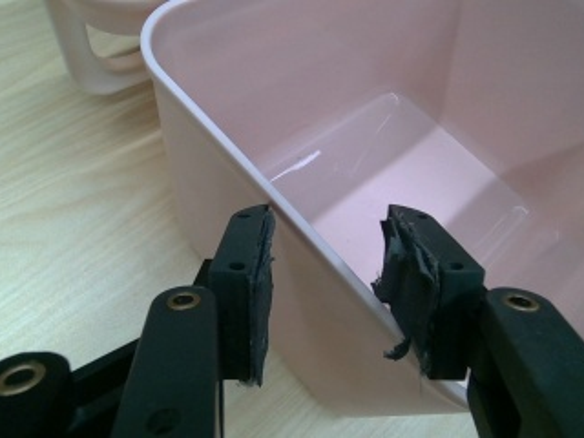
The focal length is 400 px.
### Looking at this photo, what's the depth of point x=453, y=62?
About 26.9 cm.

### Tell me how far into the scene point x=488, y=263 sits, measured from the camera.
Estimated at 25.0 cm.

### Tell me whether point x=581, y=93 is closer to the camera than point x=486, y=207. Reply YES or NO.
YES

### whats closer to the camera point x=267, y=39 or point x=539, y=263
The closer one is point x=267, y=39.

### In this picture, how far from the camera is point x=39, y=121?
Maybe 24.7 cm.

